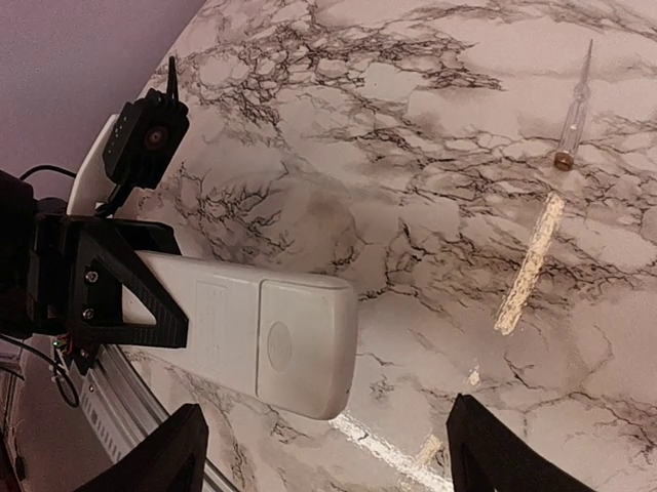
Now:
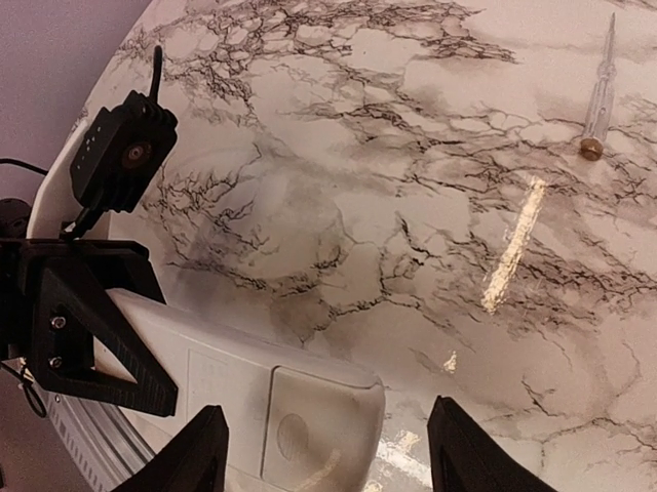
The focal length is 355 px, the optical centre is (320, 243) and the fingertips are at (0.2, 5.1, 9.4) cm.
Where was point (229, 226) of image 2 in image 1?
[260, 231]
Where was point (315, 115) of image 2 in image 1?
[334, 138]
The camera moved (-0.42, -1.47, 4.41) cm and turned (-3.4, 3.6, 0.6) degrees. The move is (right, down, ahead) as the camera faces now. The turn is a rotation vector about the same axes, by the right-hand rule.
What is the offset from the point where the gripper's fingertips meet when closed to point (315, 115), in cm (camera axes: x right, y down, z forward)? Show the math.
Match in image 1: (334, 138)
Lens distortion: small
Corrected for the turn = (334, 138) rotated by (3.4, -3.6, -0.6) degrees = (311, 115)
Shift in x = 311 − 315 = -4 px, too small to triangulate
Estimated depth ≈ 24.0 cm
Right of the camera ≈ -0.3 cm
Down from the camera ≈ -9.1 cm
Offset = (right, down, depth) − fingertips = (-0.3, -9.1, 24.0) − (0.2, 5.1, 9.4) = (-0.5, -14.2, 14.6) cm
Between the fingers? no
